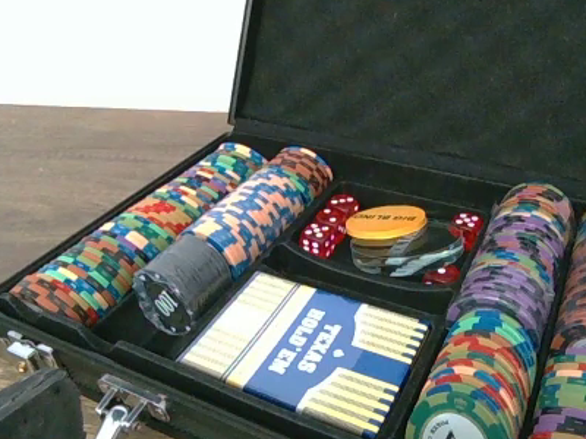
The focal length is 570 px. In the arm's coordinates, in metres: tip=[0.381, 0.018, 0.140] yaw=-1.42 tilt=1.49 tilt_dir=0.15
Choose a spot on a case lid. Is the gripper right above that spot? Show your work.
Case lid: pixel (513, 9)
Spot straight below the gripper: below the image
Offset right in the image: about 0.098 m
Offset up in the image: about 0.287 m
Image right, in the arm's axes = (cos(yaw), sin(yaw)) = (cos(-1.42), sin(-1.42)) = (0.150, -0.989)
Image up, in the arm's axes = (-sin(yaw), cos(yaw)) = (0.989, 0.150)
Move = offset right * image right + offset up * image up = 0.098 * (0.150, -0.989) + 0.287 * (0.989, 0.150) = (0.299, -0.054) m
New position = tip + move = (0.381, 0.018) + (0.299, -0.054) = (0.680, -0.036) m
Length of the move = sqrt(0.299^2 + (-0.054)^2) = 0.304 m
Lined up (within 0.02 m)? 0.304 >= 0.02, so no
